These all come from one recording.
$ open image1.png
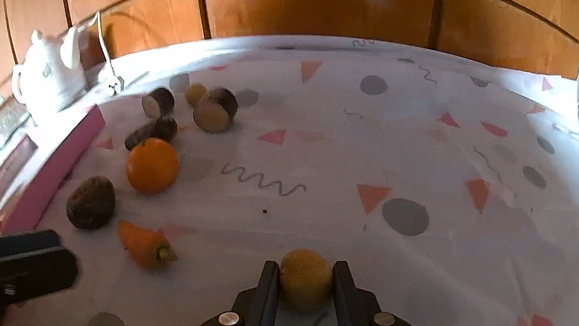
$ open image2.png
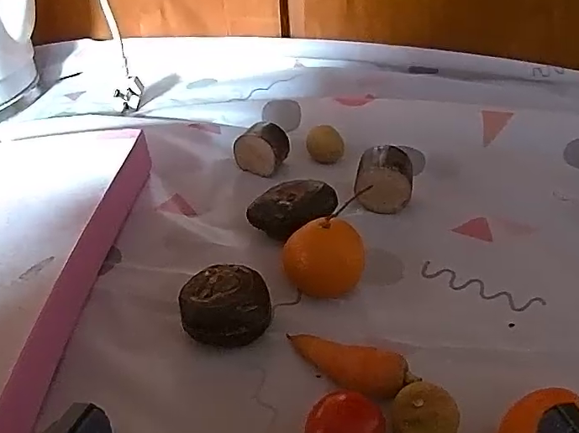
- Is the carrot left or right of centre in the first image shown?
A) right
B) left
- B
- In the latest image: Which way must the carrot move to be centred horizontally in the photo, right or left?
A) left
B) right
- A
